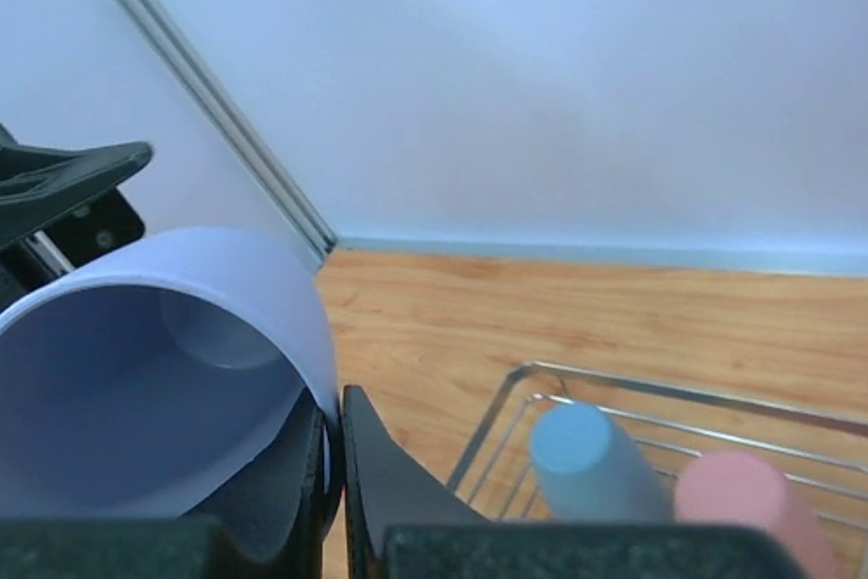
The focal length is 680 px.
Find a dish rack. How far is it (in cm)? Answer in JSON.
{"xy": [846, 463], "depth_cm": 44.1}
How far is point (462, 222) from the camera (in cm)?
80.3
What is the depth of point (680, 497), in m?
0.358
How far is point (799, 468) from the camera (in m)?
0.458
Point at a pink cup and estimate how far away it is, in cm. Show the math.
Pixel: (729, 487)
Endpoints: (687, 467), (839, 567)
Apparent size = √((839 − 687)² + (567 − 467)²) = 182 px
Actual size ≈ 9.9 cm
Distance = focal length × actual size / apparent size = 680 × 9.9 / 182 = 37.0 cm
